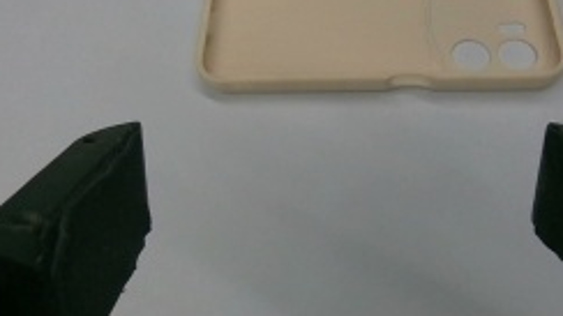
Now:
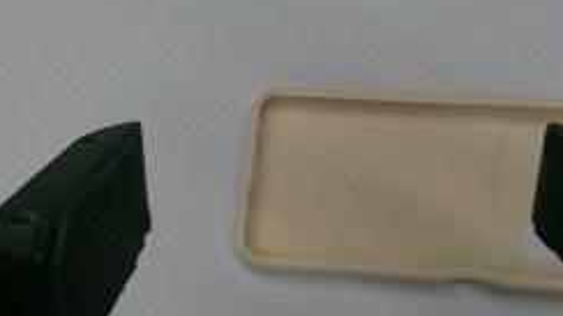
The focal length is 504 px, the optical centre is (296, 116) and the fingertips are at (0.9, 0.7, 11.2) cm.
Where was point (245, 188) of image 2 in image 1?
[204, 30]
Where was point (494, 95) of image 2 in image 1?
out of view
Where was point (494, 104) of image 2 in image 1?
out of view
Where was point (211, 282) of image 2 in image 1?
[173, 106]
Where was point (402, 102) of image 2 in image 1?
out of view
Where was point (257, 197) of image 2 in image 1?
[214, 40]
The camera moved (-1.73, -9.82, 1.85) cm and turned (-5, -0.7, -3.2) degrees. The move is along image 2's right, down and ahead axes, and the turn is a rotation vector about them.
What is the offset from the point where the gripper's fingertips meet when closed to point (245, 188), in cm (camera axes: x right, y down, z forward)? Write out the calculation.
In image 1: (204, 30)
Lens distortion: small
With the camera's turn undone = (204, 30) rotated by (5, 0.7, 3.2) degrees = (215, -21)
Shift in y = -21 - 188 = -209 px
Pixels from centre = -21 - 116 = -137 px
Depth = (focal length · move down - pixels from centre · move ahead) / shift = (504 · (-9.82) - (-137) · 1.85) / (-209) = (-4949.28 - (-253.45)) / (-209) = -4695.83 / (-209) = 22.5 cm
Right of the camera = (x - centre x) · depth / focal length = (245 - 296) · 22.5 / 504 = -2.3 cm
Down from the camera = (y - centre y) · depth / focal length = (188 - 116) · 22.5 / 504 = 3.2 cm
Offset = (right, down, depth) - fingertips = (-2.3, 3.2, 22.5) - (0.9, 0.7, 11.2) = (-3.2, 2.5, 11.3) cm
Would closing now pinch that exact spot? no
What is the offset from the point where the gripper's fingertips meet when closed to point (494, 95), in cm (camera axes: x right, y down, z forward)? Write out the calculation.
In image 1: out of view, so can't triangulate
Depth by eye ≈ 23.5 cm
Right of the camera = (x - centre x) · depth / focal length = (494 - 296) · 23.5 / 504 = 9.2 cm
Down from the camera = (y - centre y) · depth / focal length = (95 - 116) · 23.5 / 504 = -1.0 cm
Offset = (right, down, depth) - fingertips = (9.2, -1.0, 23.5) - (0.9, 0.7, 11.2) = (8.3, -1.7, 12.3) cm
Would closing now pinch that exact spot? no
